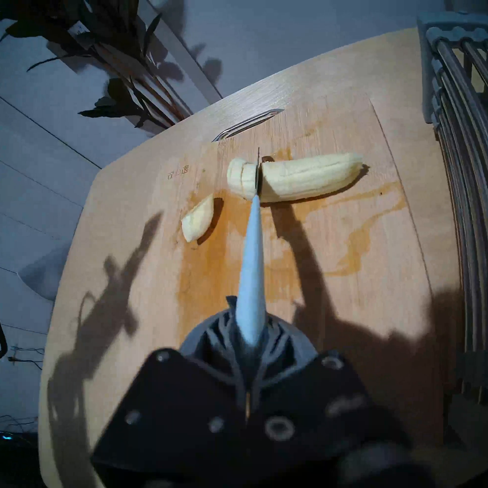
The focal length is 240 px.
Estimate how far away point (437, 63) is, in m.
0.107
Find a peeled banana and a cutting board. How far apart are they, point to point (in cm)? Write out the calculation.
Peeled banana: at (194, 224), depth ≈ 20.9 cm
Cutting board: at (347, 278), depth ≈ 14.7 cm
Offset across the image ≈ 11.6 cm
Depth offset = 20.9 - 14.7 = 6.2 cm
Total distance = sqrt(offset across the image^2 + depth offset^2) = sqrt(11.6^2 + 6.2^2) = 13.2 cm
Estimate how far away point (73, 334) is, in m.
0.303
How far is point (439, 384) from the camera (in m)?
0.103
